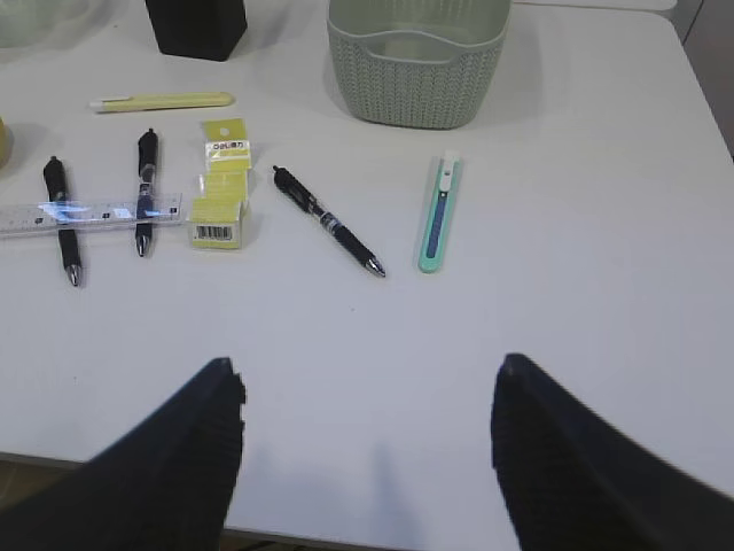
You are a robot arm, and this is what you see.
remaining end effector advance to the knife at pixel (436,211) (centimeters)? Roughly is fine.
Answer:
32 cm
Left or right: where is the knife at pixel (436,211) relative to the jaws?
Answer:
right
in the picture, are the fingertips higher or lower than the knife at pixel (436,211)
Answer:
lower
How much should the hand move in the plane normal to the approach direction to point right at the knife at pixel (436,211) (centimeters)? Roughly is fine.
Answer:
right by 6 cm, down by 8 cm
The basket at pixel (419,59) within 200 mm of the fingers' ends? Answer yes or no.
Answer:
no
